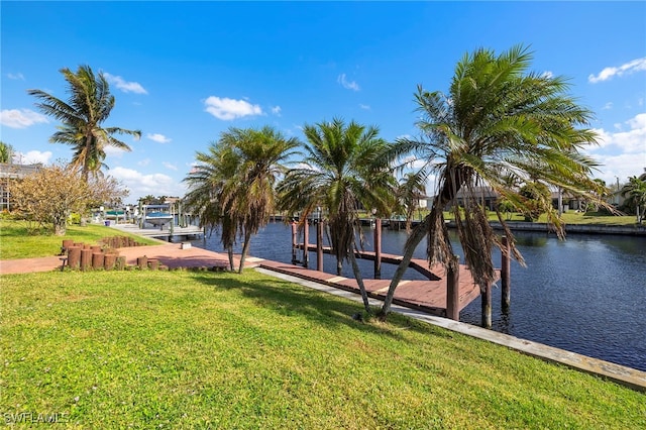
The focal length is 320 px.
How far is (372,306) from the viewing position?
1025cm

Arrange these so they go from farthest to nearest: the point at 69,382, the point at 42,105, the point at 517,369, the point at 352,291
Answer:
the point at 42,105 > the point at 352,291 > the point at 517,369 > the point at 69,382

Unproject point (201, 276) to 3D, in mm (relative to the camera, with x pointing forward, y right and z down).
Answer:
(12781, -4906, 2463)

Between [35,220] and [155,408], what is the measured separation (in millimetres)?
23090

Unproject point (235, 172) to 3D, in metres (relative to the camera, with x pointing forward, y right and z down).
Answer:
(12.62, -3.48, -1.71)

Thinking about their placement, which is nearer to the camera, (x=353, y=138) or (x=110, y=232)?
(x=353, y=138)

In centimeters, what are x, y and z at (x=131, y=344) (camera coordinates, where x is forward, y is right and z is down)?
(544, -328, 223)

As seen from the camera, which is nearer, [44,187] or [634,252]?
[44,187]

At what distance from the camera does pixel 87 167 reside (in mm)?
25109

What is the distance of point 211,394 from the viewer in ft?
14.1

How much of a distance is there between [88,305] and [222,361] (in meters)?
4.35

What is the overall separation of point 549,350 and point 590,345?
4.20 m

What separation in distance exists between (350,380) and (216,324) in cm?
335

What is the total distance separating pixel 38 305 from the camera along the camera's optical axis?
7168 millimetres

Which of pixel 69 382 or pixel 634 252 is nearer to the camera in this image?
pixel 69 382

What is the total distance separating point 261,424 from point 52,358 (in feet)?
11.2

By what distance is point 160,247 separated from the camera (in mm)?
21141

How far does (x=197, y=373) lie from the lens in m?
4.75

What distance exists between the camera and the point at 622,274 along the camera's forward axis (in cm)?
1961

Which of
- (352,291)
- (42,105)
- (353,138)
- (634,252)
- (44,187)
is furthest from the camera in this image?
(634,252)

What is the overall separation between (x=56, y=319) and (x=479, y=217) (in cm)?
938

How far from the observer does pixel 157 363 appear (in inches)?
193

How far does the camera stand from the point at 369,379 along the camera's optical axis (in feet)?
16.9
